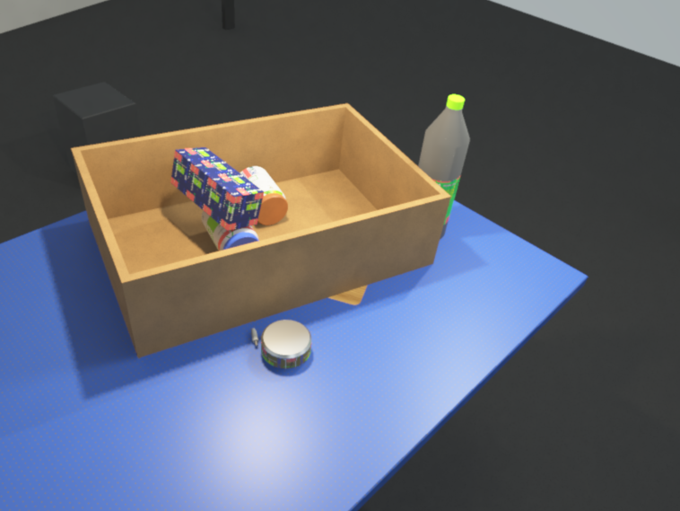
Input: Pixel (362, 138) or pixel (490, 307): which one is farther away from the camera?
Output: Pixel (362, 138).
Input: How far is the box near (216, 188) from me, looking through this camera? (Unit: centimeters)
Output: Around 106.0 centimeters.
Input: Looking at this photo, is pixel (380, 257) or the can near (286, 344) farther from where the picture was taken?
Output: Pixel (380, 257).
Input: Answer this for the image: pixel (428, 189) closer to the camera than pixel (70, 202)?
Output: Yes.
